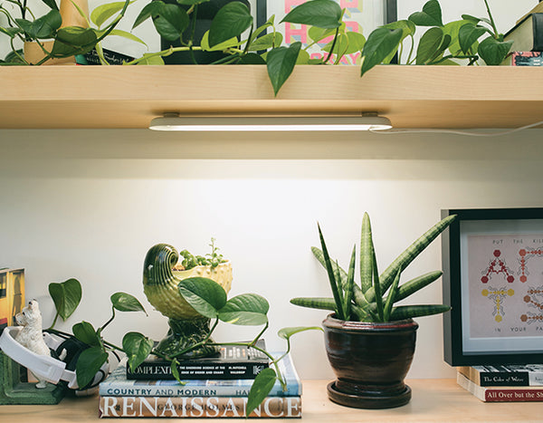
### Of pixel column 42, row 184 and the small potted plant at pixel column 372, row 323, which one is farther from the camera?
pixel column 42, row 184

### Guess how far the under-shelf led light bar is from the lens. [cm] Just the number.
122.3

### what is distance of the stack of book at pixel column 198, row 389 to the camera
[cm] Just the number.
115.7

